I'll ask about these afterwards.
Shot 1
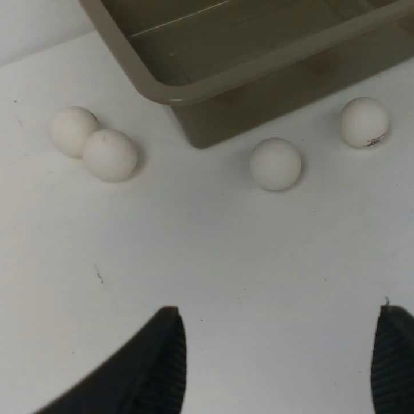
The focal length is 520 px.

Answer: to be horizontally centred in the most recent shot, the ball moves left.
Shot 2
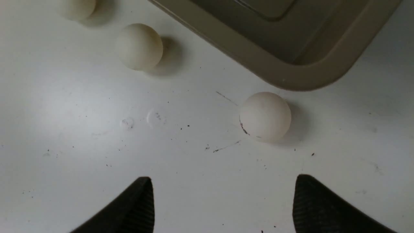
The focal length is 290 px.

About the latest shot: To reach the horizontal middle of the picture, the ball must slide right.
